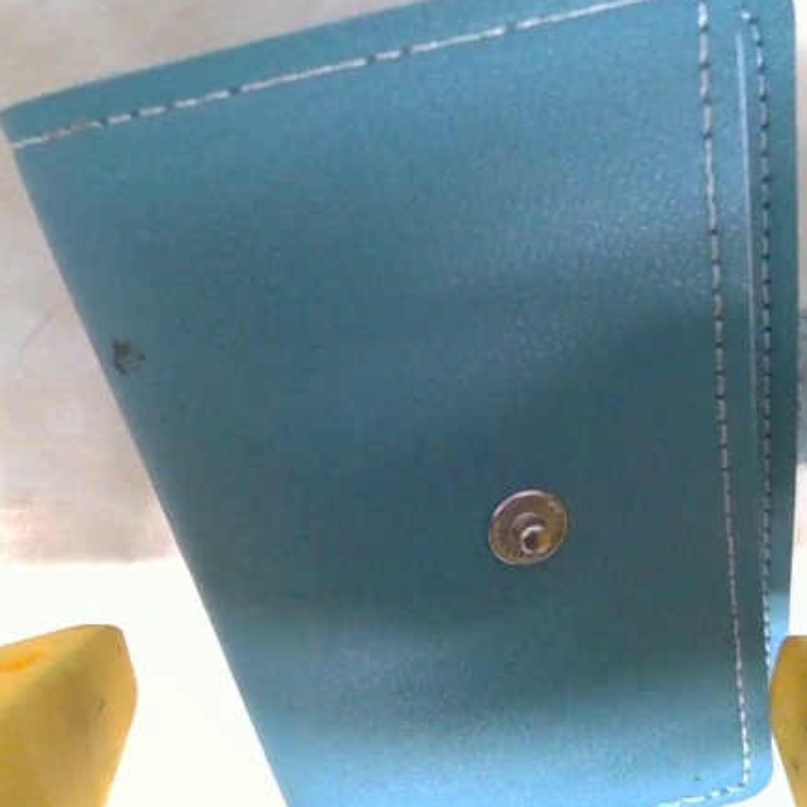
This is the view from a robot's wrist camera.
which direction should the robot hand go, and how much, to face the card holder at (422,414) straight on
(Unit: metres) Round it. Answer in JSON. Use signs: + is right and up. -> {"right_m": 0.00, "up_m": 0.04}
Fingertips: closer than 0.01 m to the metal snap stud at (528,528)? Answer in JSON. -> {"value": false}
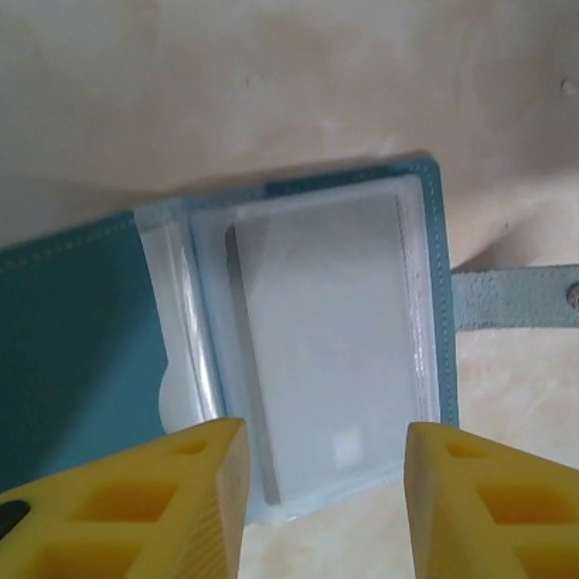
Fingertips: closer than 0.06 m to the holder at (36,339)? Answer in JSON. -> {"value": false}
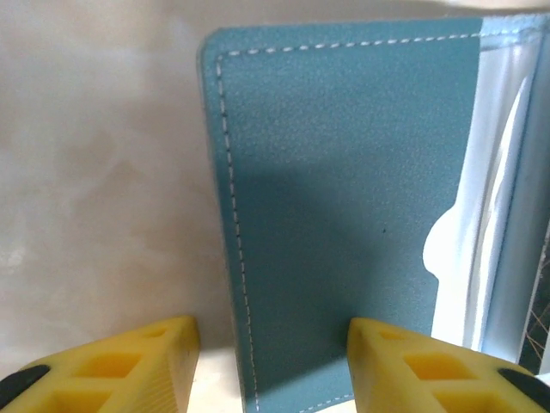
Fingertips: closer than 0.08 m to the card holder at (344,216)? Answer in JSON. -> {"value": true}
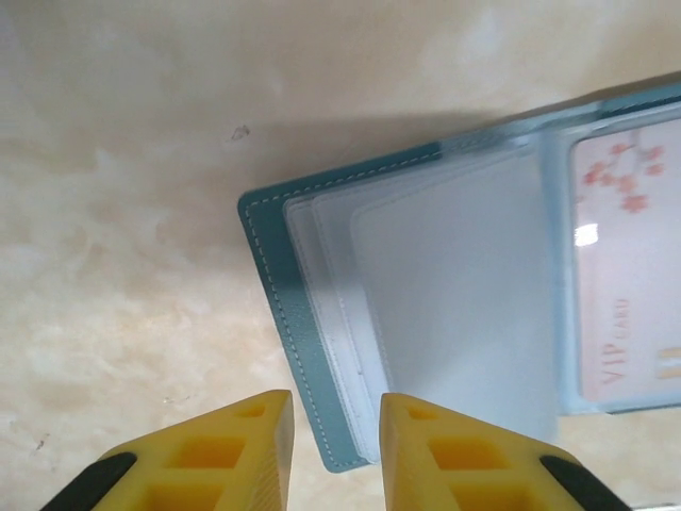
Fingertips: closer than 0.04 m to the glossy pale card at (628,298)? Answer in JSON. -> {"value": false}
